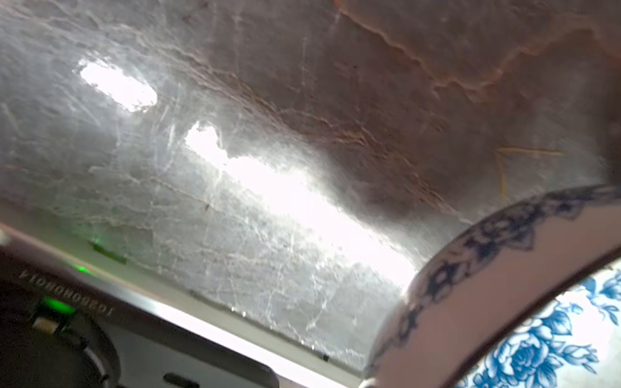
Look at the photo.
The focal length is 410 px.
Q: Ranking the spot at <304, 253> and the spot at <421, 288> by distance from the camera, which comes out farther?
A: The spot at <304, 253>.
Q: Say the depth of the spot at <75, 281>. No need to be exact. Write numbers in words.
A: One hundred sixty-eight millimetres.
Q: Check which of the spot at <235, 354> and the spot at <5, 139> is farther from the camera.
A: The spot at <235, 354>.
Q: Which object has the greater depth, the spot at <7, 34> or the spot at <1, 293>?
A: The spot at <1, 293>.
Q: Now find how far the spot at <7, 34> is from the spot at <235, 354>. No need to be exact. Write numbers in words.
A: One hundred thirty-two millimetres.
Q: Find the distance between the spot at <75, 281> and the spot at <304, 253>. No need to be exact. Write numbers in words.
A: Eighty-six millimetres.
